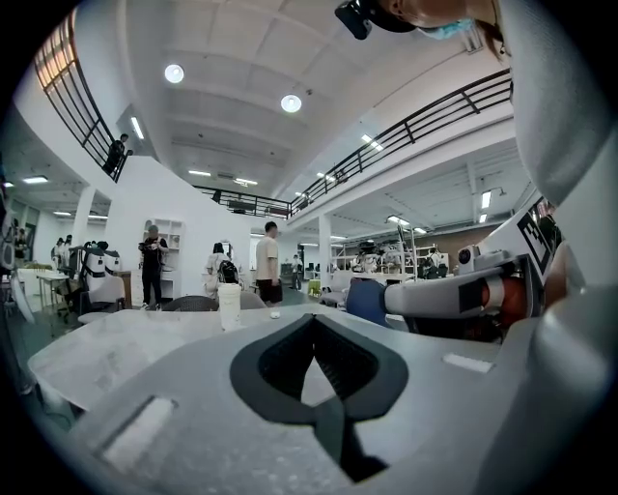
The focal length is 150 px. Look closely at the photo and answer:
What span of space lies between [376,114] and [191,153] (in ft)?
25.52

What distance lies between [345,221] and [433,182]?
3.23 m

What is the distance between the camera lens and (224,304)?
1.570ft

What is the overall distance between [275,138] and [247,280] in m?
5.53

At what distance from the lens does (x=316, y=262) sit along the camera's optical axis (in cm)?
707.5

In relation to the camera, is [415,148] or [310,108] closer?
[415,148]

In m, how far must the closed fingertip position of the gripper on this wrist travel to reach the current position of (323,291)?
3.45

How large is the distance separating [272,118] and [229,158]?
3.02 metres

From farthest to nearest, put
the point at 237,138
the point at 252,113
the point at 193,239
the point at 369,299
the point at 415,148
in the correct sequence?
the point at 237,138, the point at 252,113, the point at 193,239, the point at 415,148, the point at 369,299

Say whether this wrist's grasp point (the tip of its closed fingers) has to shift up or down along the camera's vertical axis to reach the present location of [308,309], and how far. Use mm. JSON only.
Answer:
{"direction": "down", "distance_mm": 336}

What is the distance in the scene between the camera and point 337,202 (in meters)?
3.54

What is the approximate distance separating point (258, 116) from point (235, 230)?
4206 mm

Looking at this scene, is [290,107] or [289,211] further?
[289,211]

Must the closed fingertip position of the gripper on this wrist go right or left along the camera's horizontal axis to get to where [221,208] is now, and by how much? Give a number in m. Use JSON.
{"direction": "left", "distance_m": 2.328}

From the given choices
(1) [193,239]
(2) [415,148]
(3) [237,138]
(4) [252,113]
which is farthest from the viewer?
(3) [237,138]

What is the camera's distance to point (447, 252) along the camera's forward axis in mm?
4808

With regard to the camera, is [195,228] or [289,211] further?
[289,211]

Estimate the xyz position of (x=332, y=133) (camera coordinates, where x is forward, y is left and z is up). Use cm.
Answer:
(419.8, -70.2, 365.4)

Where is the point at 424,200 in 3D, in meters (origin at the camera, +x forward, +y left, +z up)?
(3.282, -3.040, 1.141)

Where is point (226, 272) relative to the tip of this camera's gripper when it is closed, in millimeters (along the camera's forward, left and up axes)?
(2015, 1376, -418)

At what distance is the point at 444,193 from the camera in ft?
9.14

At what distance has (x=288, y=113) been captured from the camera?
160.24 inches

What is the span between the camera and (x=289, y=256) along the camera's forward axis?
6.72 m

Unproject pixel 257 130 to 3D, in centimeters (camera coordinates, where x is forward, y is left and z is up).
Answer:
(462.5, 210.3, 437.3)

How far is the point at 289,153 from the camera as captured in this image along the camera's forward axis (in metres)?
5.99

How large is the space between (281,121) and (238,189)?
510.7 cm

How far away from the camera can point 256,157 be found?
6077mm
